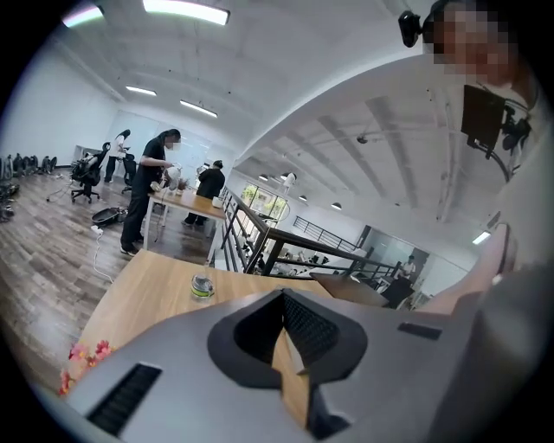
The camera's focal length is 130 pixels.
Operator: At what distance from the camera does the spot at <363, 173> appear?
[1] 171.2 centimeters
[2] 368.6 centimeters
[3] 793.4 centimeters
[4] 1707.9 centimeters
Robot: [2] 368.6 centimeters
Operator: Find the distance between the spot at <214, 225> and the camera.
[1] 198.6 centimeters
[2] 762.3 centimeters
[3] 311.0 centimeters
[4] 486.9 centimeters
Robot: [3] 311.0 centimeters
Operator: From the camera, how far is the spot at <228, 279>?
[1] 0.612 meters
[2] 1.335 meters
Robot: [1] 0.612 meters
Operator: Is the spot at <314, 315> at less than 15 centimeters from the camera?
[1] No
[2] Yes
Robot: [2] Yes
